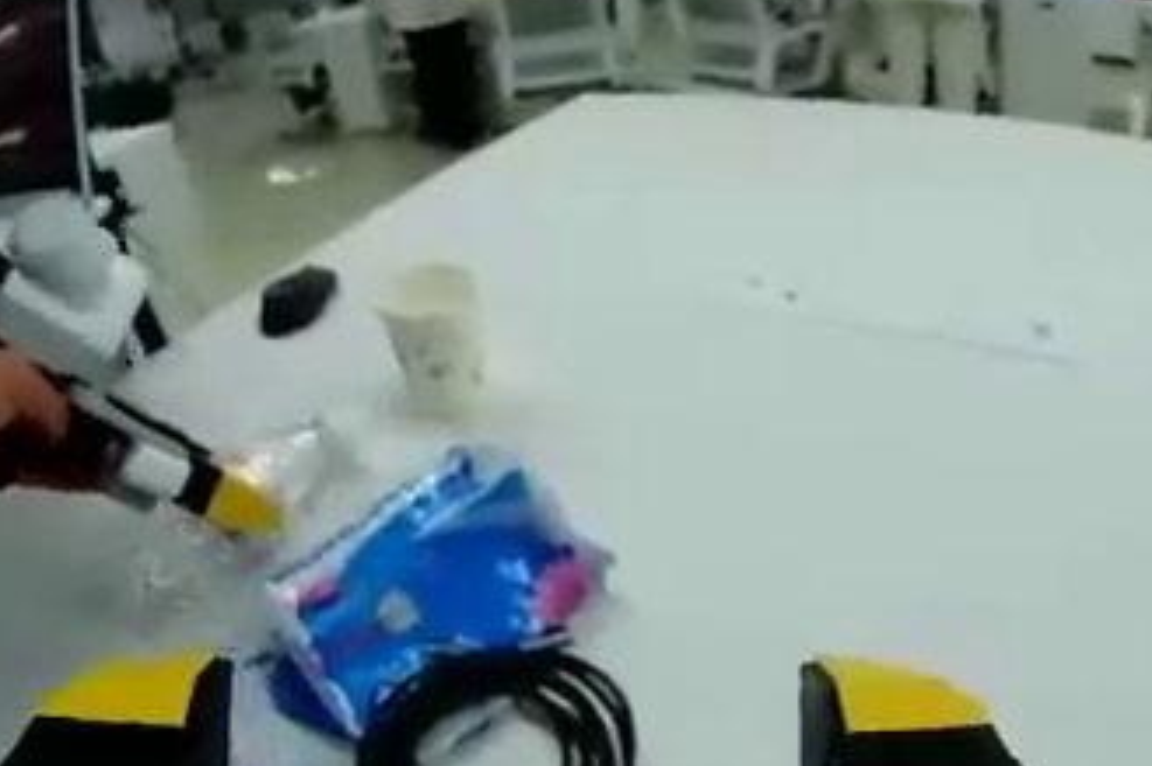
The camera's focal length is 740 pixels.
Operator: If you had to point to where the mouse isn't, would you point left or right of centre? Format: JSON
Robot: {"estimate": "right"}
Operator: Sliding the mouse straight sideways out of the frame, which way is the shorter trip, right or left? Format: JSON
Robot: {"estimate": "left"}
